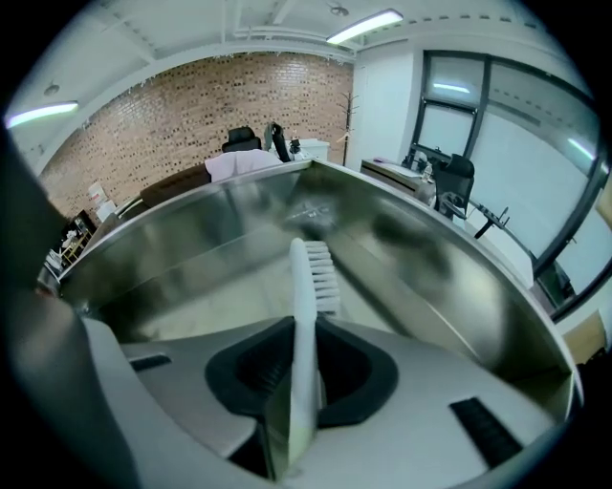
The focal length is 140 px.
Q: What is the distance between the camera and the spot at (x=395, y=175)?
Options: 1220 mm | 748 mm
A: 1220 mm
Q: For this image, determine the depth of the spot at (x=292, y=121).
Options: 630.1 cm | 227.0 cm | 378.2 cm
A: 227.0 cm
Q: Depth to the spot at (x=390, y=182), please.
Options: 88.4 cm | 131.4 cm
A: 131.4 cm
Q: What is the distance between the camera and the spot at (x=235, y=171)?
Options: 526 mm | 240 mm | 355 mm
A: 355 mm
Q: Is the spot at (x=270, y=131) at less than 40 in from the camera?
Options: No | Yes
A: No
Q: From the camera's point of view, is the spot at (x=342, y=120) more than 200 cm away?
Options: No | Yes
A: Yes
